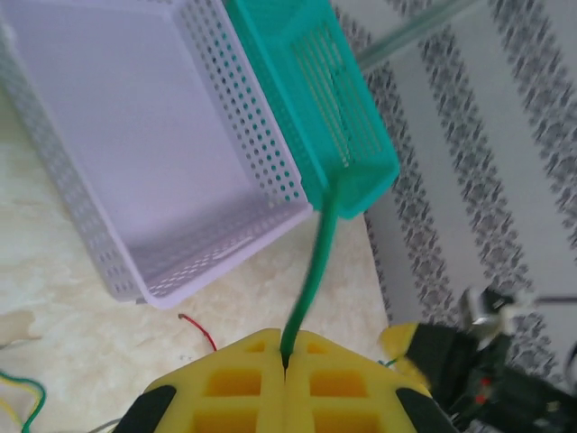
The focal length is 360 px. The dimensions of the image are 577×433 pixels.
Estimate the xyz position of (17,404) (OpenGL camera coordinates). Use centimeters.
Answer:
(-20.1, -14.0, -26.6)

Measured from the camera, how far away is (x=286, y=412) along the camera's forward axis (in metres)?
0.059

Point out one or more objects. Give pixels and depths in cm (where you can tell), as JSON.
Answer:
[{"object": "purple basket", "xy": [257, 134], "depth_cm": 46.9}, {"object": "green cable", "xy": [317, 244]}, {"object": "teal basket", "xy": [342, 117], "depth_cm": 66.3}]

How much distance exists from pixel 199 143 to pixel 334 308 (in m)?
0.330

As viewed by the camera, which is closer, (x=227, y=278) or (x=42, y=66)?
(x=42, y=66)

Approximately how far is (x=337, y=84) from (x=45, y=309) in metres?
0.563

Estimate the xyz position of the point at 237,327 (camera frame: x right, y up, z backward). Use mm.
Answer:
(-54, -130, -429)

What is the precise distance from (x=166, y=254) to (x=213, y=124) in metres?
0.196

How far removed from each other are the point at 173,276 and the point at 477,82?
0.637m

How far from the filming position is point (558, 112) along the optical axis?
0.570 meters

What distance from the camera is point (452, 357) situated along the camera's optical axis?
12.22 inches

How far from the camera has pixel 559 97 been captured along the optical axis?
0.569 meters

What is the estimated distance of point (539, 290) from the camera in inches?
23.05

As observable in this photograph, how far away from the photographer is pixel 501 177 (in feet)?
2.048

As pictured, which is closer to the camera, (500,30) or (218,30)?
(218,30)

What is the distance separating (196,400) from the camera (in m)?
0.060

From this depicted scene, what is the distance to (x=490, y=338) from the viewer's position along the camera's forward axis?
329mm

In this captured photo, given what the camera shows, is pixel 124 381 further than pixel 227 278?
No
